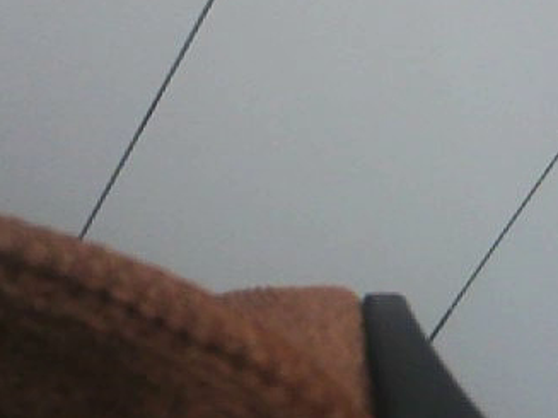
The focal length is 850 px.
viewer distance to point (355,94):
1047mm.
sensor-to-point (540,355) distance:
1053mm.
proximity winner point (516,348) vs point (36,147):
Point (516,348).
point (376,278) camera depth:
1096mm.
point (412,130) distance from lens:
1036mm.
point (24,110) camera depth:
1207mm.
